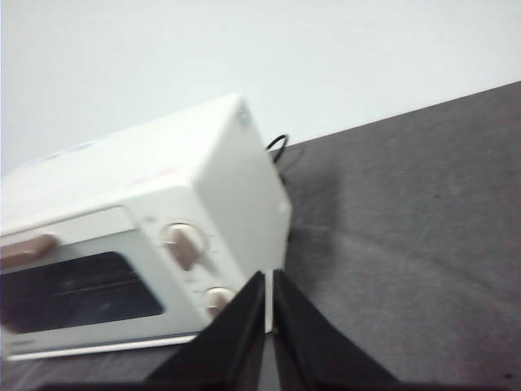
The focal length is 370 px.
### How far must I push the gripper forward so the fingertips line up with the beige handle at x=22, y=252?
16.0 cm

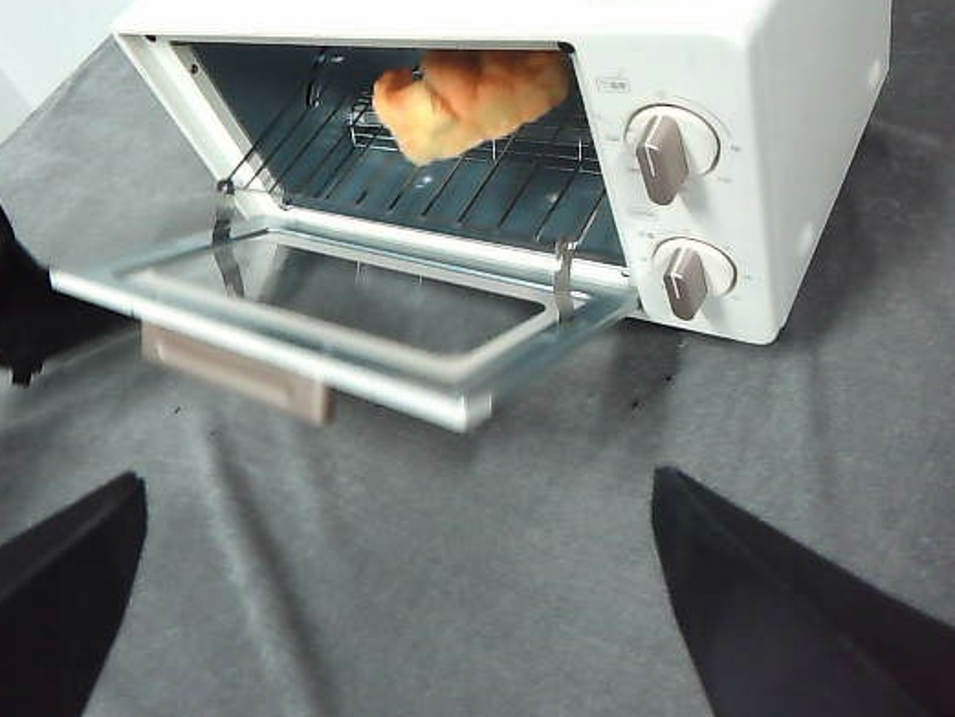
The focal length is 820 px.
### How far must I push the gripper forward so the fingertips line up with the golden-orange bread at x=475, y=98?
28.7 cm

